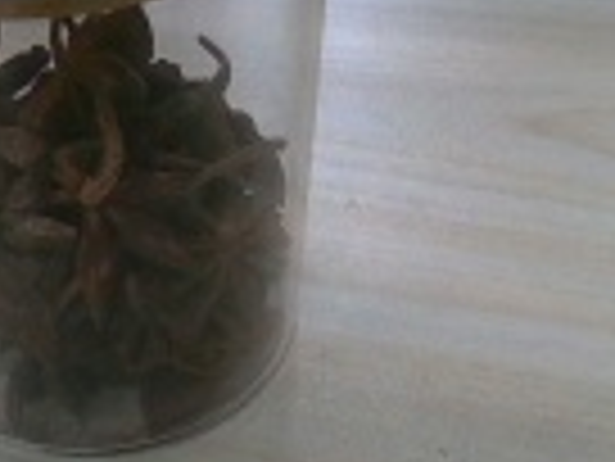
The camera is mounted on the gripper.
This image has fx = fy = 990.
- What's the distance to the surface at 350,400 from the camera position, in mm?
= 150
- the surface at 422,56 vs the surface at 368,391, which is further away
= surface at 422,56
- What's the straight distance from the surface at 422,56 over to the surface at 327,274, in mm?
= 68
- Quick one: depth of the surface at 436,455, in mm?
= 144
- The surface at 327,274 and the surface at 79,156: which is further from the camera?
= surface at 327,274
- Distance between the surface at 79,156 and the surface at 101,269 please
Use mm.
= 17
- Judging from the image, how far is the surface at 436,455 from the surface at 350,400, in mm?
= 15
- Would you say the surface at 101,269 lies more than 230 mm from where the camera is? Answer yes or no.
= No.
